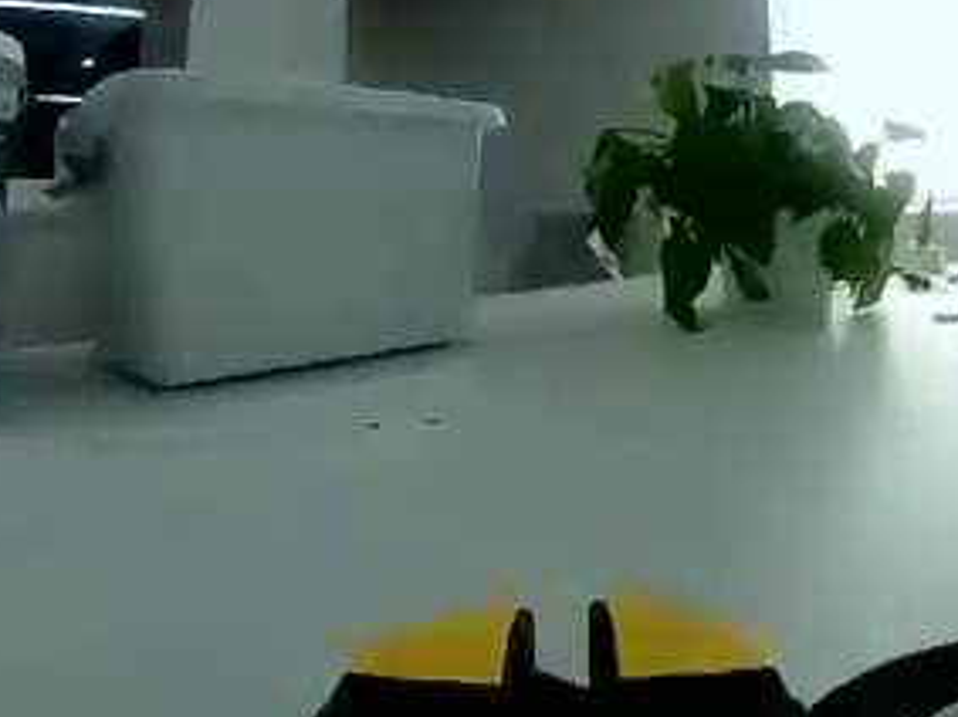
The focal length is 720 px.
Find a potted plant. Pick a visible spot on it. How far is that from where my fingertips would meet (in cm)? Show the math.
Where the fingertips would meet: pixel (550, 533), depth ≈ 12.4 cm
Potted plant: pixel (756, 191), depth ≈ 76.8 cm
Forward = object depth − fingertip depth = 76.8 − 12.4 = 64.4 cm
Right of the fingertips ≈ 21.4 cm
Down from the fingertips ≈ -12.5 cm
Distance = √(forward² + right² + down²) = √(64.4² + 21.4² + (-12.5)²) = 69.0 cm
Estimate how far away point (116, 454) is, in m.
0.332
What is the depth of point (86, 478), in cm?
28.8
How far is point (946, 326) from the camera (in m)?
0.686
